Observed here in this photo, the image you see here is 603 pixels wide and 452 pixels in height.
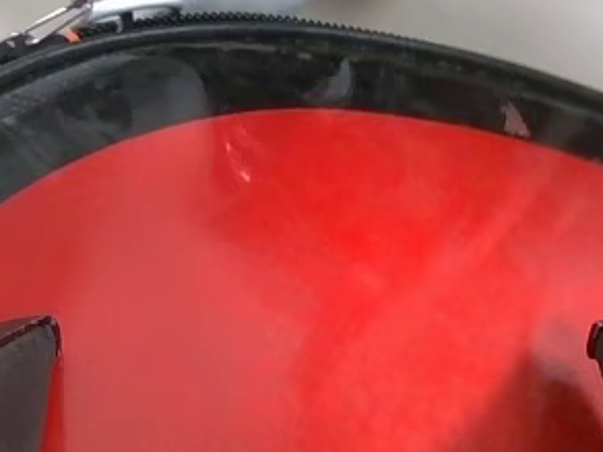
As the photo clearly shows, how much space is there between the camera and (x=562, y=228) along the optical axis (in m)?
0.130

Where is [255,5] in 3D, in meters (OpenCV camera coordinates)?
(-0.009, -0.044, 0.165)

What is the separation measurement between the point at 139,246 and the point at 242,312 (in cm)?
1.8

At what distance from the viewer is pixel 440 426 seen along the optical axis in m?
0.104

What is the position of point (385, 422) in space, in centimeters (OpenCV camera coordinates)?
(1.1, 2.5, 10.3)

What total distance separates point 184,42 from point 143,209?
3.4cm

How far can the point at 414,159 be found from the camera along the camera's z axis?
0.134 meters

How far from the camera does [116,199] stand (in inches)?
4.70

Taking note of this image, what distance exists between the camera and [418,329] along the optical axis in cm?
11.3

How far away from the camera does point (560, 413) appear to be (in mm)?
108

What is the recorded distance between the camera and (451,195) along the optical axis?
131 mm

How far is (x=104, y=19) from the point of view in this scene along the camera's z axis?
0.151 meters

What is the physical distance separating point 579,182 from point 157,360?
0.075m

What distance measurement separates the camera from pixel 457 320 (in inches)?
4.52

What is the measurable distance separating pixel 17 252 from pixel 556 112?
9.2 centimetres

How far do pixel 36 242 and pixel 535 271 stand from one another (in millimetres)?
73

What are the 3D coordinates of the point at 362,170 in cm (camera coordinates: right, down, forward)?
(0.9, -0.9, 13.1)

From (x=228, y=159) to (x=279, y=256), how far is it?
1.9cm
